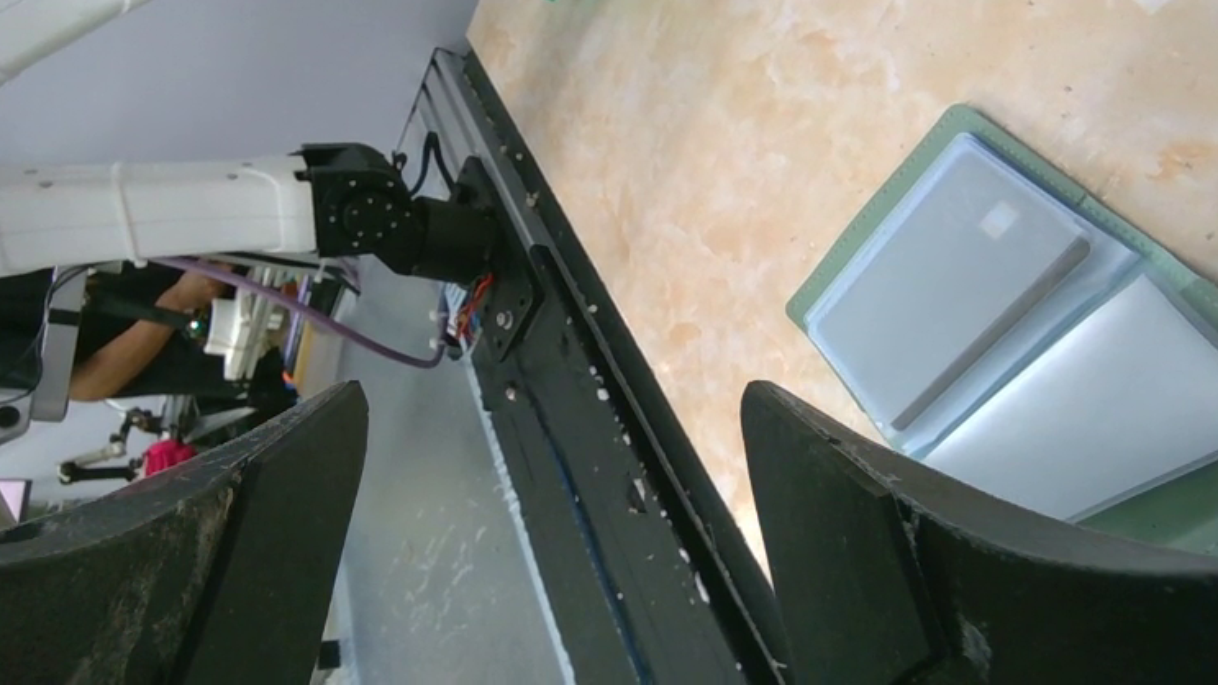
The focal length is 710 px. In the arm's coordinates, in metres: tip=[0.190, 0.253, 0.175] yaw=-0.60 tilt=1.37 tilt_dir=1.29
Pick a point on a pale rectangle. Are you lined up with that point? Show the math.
Pale rectangle: pixel (951, 284)
Going straight down, the gripper lands at: (951, 446)
Error right in the picture: about 0.010 m
Error up in the picture: about 0.052 m
Picture right, in the arm's axes = (cos(yaw), sin(yaw)) = (cos(-0.60), sin(-0.60)) = (0.825, -0.565)
Picture up, in the arm's axes = (-sin(yaw), cos(yaw)) = (0.565, 0.825)
Move = error right * picture right + error up * picture up = 0.010 * (0.825, -0.565) + 0.052 * (0.565, 0.825) = (0.038, 0.037) m
New position = tip + move = (0.190, 0.253) + (0.038, 0.037) = (0.228, 0.290) m
Distance to move = sqrt(0.038^2 + 0.037^2) = 0.053 m
Lined up (within 0.02 m)? 0.053 >= 0.02, so no
